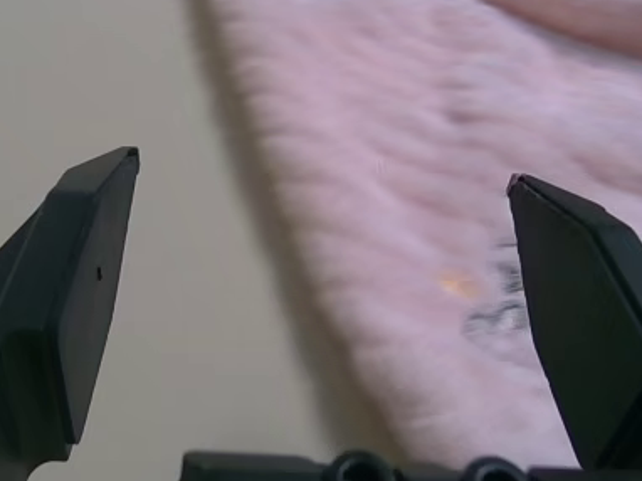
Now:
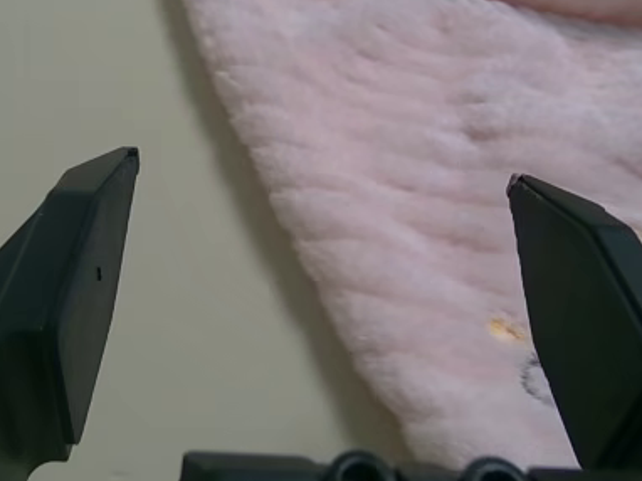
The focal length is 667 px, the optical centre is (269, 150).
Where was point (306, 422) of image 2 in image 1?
[268, 336]
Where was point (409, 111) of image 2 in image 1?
[397, 87]
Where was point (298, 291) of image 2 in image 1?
[275, 226]
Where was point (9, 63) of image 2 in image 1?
out of view
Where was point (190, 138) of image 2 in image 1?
[193, 79]
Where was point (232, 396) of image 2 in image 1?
[204, 304]
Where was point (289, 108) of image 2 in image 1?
[289, 66]
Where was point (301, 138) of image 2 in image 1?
[296, 93]
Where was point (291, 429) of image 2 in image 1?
[253, 340]
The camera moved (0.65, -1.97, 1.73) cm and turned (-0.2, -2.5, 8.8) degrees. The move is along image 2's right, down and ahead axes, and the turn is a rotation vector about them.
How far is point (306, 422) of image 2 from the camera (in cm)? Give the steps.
Same point in image 1: (268, 336)
Lens distortion: small
Without the rotation = (268, 336) rotated by (0.2, 2.5, -8.8) degrees = (325, 330)
Disparity in y = 330 - 422 = -92 px
Pixels from centre = 330 - 150 = 180 px
Depth = (focal length * move down - pixels from centre * move ahead) / disparity = (667 * (-1.97) - 180 * 1.73) / (-92) = (-1313.99 - 311.4) / (-92) = -1625.39 / (-92) = 17.7 cm
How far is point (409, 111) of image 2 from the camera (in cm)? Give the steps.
Same point in image 1: (397, 87)
Lens distortion: small
Without the rotation = (397, 87) rotated by (0.2, 2.5, -8.8) degrees = (416, 63)
Disparity in y = 63 - 111 = -48 px
Pixels from centre = 63 - 150 = -87 px
Depth = (focal length * move down - pixels from centre * move ahead) / disparity = (667 * (-1.97) - (-87) * 1.73) / (-48) = (-1313.99 - (-150.51)) / (-48) = -1163.48 / (-48) = 24.2 cm
